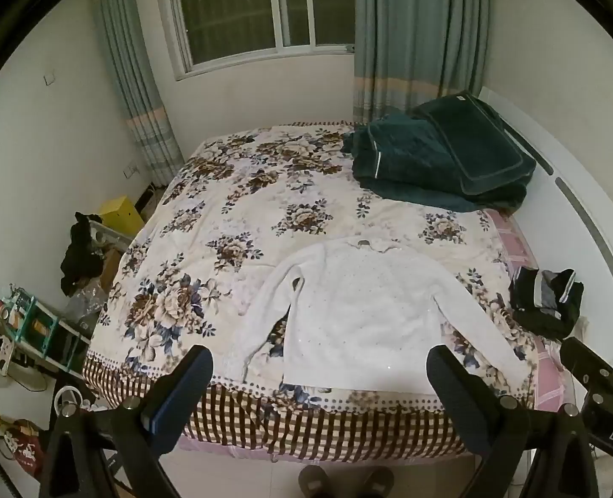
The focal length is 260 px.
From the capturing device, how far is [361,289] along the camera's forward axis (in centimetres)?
77.8

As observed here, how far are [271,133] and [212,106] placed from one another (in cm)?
69.2

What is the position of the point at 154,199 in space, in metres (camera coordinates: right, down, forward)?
(-1.467, -0.507, 2.173)

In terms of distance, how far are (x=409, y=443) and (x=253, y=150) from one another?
59.66 inches

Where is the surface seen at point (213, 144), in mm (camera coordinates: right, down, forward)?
(-620, -703, 1557)

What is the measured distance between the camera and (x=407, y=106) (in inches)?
58.33

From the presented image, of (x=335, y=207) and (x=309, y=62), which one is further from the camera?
(x=309, y=62)

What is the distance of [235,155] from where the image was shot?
139.9 cm

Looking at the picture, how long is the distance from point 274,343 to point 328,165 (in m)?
0.88

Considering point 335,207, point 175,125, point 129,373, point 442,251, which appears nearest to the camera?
point 129,373

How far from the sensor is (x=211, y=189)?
1207mm

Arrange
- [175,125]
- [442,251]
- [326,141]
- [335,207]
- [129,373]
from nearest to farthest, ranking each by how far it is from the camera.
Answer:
[129,373], [442,251], [335,207], [326,141], [175,125]

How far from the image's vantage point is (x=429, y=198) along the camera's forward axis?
38.90 inches

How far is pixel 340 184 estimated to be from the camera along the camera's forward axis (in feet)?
3.67

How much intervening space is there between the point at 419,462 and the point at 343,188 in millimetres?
1088

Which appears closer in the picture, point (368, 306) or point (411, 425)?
point (411, 425)

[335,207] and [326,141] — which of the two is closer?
[335,207]

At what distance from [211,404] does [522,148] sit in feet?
5.20

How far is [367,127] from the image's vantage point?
1100 mm

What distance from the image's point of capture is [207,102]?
5.580 feet

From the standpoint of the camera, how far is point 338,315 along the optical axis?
72.3cm

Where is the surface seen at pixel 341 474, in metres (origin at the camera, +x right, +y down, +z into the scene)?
(0.139, 0.934, 0.775)

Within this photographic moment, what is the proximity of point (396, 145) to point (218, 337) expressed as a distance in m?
1.00
